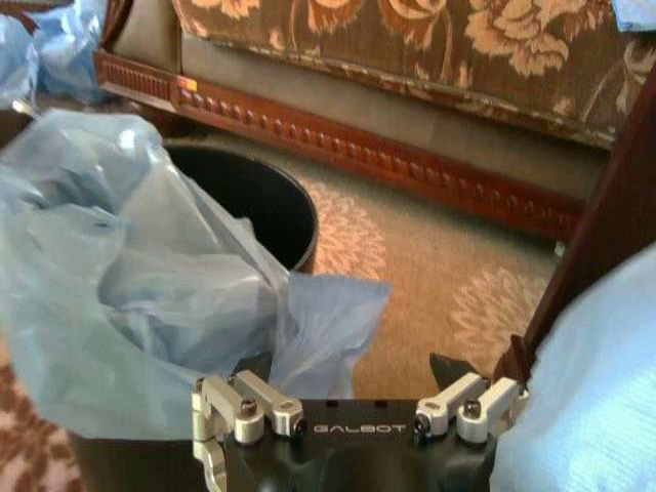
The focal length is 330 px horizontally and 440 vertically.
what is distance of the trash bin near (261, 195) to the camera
Around 38.3 centimeters.
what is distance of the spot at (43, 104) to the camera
Around 102.2 centimeters.
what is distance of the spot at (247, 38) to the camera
Around 73.6 centimeters.
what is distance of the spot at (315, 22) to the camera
Around 69.1 centimeters.
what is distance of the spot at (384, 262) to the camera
Around 76.2 centimeters.
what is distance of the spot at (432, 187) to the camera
Around 82.6 centimeters.
